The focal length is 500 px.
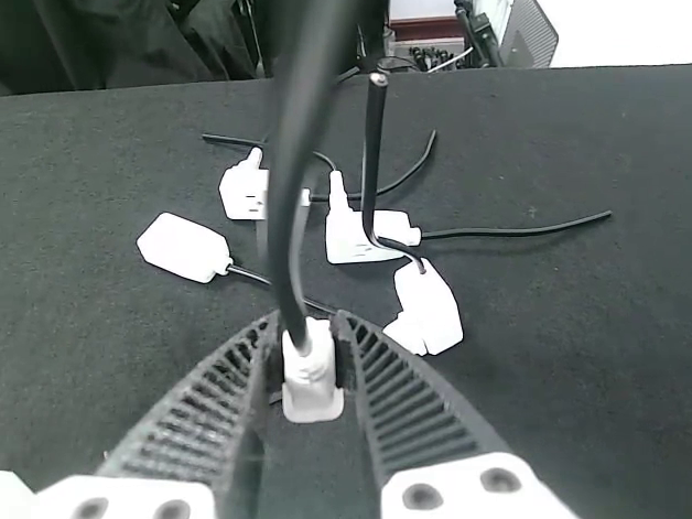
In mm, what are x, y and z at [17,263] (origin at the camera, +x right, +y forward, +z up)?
(-197, 305, -3)

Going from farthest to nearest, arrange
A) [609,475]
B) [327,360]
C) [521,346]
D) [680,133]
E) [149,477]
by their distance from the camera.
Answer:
[680,133] > [521,346] > [609,475] > [327,360] > [149,477]

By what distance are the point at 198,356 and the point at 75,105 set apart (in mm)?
238

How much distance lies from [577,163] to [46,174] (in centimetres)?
35.6

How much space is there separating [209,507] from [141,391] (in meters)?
0.206

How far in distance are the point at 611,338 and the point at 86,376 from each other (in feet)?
0.907

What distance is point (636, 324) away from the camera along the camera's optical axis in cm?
26.4

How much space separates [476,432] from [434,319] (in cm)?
16.1

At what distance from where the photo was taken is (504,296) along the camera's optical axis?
0.277 m

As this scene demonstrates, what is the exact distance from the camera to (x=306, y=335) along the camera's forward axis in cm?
11.7

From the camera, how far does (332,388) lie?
0.128 m

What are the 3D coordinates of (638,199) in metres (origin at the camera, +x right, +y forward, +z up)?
(0.184, 0.308, 0.037)

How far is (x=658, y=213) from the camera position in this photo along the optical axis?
11.87 inches

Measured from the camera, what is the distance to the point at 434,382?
101 millimetres

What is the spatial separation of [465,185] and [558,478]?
0.177m

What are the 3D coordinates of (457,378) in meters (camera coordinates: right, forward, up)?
(0.057, 0.253, -0.061)

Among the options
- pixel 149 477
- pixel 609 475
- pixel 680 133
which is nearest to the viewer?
pixel 149 477

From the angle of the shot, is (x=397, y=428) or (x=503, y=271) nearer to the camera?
(x=397, y=428)

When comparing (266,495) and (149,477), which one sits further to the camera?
(266,495)

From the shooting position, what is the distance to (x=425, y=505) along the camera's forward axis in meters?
0.077

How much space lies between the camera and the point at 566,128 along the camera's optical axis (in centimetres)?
34.4

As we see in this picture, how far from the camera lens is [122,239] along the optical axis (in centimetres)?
31.1
